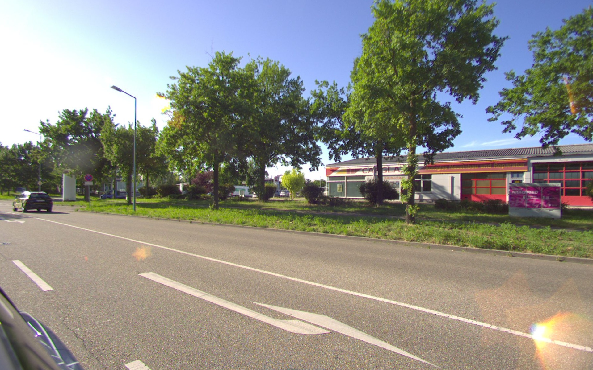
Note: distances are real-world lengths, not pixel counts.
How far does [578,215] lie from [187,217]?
66.8 ft

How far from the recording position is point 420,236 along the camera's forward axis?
9941 mm

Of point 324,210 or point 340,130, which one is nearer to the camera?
point 340,130

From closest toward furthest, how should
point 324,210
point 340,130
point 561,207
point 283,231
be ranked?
point 283,231, point 561,207, point 340,130, point 324,210

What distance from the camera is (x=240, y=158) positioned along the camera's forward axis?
19.0 metres

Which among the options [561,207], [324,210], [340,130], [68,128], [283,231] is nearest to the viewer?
[283,231]

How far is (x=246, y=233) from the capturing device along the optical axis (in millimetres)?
12336

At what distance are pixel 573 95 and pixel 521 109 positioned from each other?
9.86 feet

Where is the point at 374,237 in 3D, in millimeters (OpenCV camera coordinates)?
(2818, 1779, 10573)

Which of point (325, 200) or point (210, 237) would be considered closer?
point (210, 237)

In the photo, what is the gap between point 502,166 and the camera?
2625cm

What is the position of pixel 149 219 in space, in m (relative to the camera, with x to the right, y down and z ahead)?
(-8.71, 2.15, 18.92)

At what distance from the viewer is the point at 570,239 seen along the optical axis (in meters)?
8.94

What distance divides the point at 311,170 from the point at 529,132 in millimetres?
17158

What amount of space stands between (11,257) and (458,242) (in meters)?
11.5

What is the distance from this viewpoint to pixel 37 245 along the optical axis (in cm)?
869

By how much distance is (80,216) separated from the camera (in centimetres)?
2147

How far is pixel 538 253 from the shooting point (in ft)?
25.9

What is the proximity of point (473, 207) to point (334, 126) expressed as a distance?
1045 cm

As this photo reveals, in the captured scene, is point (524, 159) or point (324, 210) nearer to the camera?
point (324, 210)

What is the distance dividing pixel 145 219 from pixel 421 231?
16055 millimetres

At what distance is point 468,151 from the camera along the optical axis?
34581mm

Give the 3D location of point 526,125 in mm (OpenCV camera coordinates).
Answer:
(11677, -2824, 15359)
